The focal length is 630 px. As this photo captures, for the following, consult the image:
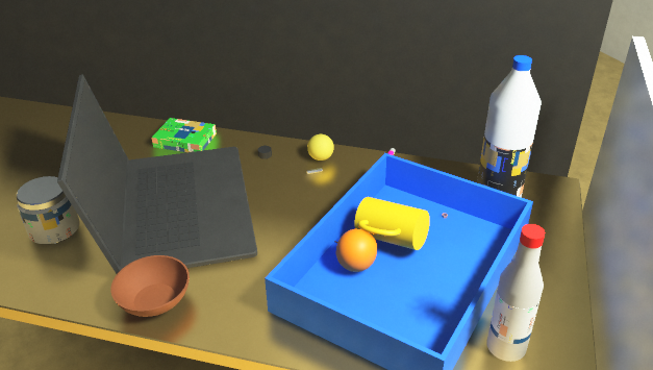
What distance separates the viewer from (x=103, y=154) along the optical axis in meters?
1.193

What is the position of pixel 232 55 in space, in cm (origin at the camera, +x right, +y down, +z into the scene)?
(-23.6, -32.5, 159.2)

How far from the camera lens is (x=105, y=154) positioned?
1206 mm

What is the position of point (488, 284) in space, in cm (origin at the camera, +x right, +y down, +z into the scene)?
(25.3, 15.4, 98.3)

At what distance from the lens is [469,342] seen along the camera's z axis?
3.200ft

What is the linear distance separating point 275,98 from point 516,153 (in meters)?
0.716

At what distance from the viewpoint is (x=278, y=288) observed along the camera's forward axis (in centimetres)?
98.1

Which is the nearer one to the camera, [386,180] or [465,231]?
[465,231]

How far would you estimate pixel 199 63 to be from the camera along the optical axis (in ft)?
5.353

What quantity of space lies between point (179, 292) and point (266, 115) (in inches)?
28.42

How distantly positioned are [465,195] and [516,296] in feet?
1.158

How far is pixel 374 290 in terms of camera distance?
1060 millimetres

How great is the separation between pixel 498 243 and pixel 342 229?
0.938 ft

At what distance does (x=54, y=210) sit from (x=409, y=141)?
0.850 m

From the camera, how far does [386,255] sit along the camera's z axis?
3.692 feet

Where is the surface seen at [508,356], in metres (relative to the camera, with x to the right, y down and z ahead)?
(0.271, 0.255, 0.940)

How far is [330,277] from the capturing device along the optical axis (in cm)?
108.5

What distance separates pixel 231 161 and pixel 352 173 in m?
0.258

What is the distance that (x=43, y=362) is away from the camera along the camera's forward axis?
193.7cm
